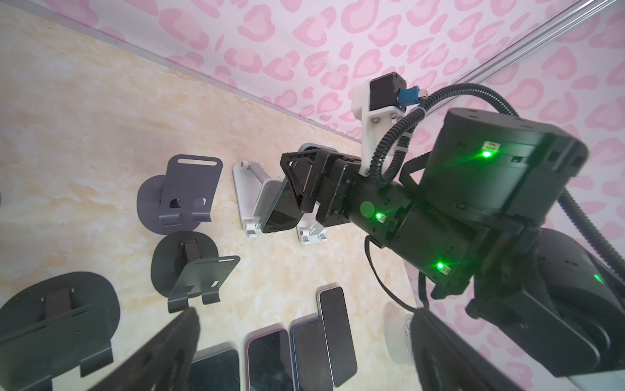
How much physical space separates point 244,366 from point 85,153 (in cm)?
32.9

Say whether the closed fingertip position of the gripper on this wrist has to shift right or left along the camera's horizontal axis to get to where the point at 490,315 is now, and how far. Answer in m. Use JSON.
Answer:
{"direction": "right", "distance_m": 0.124}

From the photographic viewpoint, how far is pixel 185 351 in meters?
0.08

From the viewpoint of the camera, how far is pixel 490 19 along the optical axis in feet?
1.53

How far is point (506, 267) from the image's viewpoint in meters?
0.14

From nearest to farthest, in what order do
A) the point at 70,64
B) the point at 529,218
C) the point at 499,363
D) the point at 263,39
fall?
1. the point at 529,218
2. the point at 70,64
3. the point at 263,39
4. the point at 499,363

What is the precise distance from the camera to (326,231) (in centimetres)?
50.0

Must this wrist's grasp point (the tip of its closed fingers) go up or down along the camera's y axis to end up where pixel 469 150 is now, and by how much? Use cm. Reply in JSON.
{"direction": "up", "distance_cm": 7.6}

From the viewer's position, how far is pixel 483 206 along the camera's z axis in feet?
0.46

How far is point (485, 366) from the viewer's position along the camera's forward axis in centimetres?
6.3

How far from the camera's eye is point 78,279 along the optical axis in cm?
22.6

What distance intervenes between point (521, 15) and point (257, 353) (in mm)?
799

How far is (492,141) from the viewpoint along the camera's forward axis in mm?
125

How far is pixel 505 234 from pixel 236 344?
0.33m

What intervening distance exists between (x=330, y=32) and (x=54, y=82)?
424 mm

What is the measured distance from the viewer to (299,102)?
574mm

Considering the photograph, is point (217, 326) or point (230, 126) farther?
point (230, 126)

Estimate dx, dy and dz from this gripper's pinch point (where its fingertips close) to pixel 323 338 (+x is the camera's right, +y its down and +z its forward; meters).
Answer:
(0.033, 0.189, 0.294)

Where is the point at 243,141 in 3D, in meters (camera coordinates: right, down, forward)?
(-0.121, -0.099, 0.432)

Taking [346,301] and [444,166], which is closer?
[444,166]

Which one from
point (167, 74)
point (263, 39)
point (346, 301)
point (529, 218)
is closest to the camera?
point (529, 218)

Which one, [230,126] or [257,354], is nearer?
[257,354]

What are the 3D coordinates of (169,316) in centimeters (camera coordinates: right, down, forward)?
(-16.6, 13.9, 26.6)

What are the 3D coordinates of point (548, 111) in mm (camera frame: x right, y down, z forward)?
(565, -180, 506)

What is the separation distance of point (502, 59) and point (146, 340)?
87.9 cm

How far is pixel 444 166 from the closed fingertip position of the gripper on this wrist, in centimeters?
12.6

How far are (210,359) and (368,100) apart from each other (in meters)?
0.34
